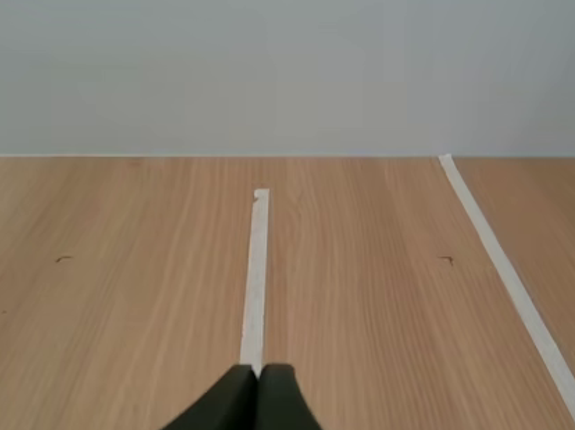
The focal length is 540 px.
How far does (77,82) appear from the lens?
458mm

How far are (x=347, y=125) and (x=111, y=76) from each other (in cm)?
20.1

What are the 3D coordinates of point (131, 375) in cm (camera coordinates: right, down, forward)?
(-8.0, 8.3, 28.0)

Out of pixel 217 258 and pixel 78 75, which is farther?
pixel 78 75

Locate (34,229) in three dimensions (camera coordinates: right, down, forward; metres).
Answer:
(-0.179, 0.011, 0.394)

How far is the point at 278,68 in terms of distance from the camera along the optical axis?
0.450 metres

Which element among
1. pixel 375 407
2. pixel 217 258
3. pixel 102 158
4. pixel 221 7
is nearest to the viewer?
pixel 375 407

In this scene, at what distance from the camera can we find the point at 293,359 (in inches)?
11.37

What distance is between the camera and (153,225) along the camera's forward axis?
1.304 ft

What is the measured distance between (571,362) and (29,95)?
17.70 inches

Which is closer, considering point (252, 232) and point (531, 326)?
point (531, 326)

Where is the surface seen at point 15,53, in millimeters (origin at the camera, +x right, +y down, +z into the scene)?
(-214, -128, 446)

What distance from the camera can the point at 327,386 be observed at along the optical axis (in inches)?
10.75

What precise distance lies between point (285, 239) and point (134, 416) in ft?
0.546

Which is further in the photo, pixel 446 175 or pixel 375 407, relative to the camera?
pixel 446 175

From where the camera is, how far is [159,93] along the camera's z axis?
1.515 ft

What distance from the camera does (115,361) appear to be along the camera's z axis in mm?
288

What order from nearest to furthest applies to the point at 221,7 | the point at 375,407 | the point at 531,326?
1. the point at 375,407
2. the point at 531,326
3. the point at 221,7

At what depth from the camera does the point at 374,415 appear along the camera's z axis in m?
0.257

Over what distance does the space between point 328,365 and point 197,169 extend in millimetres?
241

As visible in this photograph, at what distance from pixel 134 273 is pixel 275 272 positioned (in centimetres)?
9.0

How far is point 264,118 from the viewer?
473 mm

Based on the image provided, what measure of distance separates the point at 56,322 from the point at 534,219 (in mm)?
340
